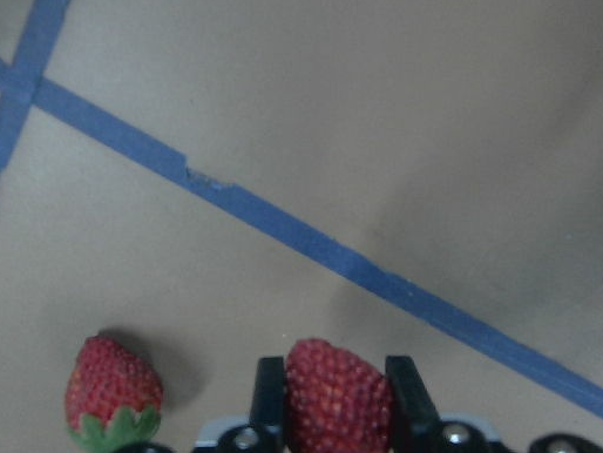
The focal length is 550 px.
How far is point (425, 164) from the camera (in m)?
0.16
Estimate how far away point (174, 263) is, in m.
0.18
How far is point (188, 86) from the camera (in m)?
0.16
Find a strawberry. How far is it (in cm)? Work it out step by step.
Pixel: (340, 398)
Edges: (286, 406), (391, 406)
Span in the image = 391 - 286 = 105 px
Physical span ≈ 2.6 cm
Distance = focal length * physical span / span in the image = 550 * 2.6 / 105 = 13.6 cm
